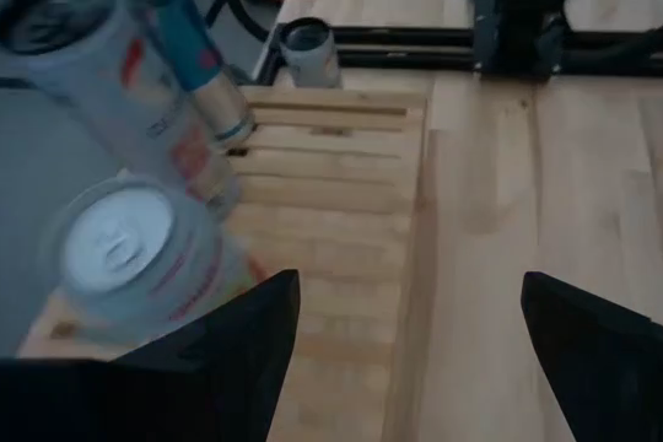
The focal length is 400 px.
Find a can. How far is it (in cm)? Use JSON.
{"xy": [89, 57], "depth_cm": 17.4}
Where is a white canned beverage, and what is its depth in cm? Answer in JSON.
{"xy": [149, 265], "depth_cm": 17.3}
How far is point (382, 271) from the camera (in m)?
0.271
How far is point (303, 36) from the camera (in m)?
0.423
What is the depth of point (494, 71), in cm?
56.1
